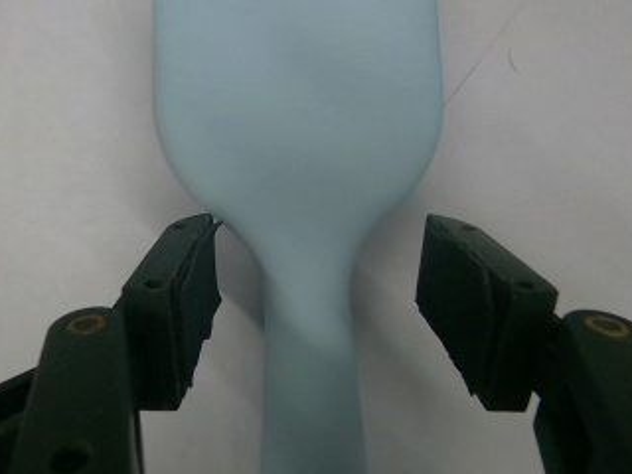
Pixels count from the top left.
> Give me the depth of the surface at (561,421).
Options: 6.6cm | 3.7cm | 11.8cm | 20.9cm
6.6cm
> Give me the depth of the surface at (512,405).
Options: 4.4cm | 2.5cm | 7.7cm
7.7cm
> Give me the depth of the surface at (492,447).
Options: 8.8cm | 12.6cm
12.6cm
> Give me the depth of the surface at (313,228).
Options: 9.1cm | 15.0cm | 5.6cm | 24.6cm
9.1cm
> Give me the depth of the surface at (427,291).
Options: 9.7cm | 4.6cm
9.7cm
> Give me the depth of the surface at (520,133).
Options: 41.2cm | 8.5cm | 24.4cm | 14.4cm
14.4cm
